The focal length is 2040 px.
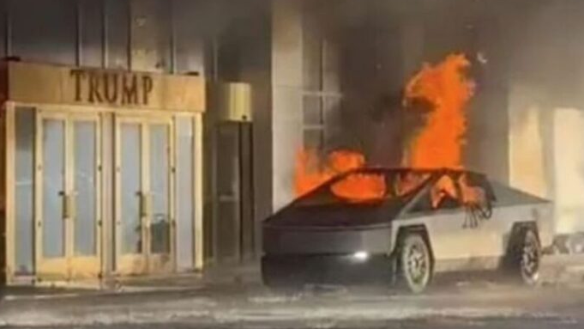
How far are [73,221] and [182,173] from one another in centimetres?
261

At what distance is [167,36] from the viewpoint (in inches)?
1261

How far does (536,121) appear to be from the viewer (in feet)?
131

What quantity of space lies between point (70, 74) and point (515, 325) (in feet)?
38.9

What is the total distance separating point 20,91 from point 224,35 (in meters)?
6.65

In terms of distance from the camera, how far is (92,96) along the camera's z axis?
28.3 meters

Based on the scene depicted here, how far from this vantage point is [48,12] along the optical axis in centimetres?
2994

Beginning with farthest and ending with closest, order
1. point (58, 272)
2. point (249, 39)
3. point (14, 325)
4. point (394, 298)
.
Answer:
point (249, 39) > point (58, 272) > point (394, 298) > point (14, 325)

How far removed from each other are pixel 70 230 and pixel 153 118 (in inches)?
91.6

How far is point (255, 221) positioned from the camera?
33.1m

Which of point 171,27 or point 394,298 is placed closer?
point 394,298

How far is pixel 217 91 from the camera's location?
32.2 m

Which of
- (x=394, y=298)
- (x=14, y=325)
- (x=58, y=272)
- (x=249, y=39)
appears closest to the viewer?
(x=14, y=325)

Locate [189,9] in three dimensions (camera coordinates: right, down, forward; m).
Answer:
(-1.62, -2.43, 32.13)

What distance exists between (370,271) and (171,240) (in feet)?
27.3

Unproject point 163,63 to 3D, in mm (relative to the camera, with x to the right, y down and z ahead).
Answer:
(-2014, -1584, 31932)

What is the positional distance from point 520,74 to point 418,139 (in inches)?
175

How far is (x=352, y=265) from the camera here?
22564mm

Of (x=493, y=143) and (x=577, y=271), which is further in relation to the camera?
(x=493, y=143)

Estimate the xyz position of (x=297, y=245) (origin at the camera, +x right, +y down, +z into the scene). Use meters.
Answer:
(0.06, 0.90, 22.74)

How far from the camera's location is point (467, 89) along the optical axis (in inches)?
1406

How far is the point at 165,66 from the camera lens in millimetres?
31900
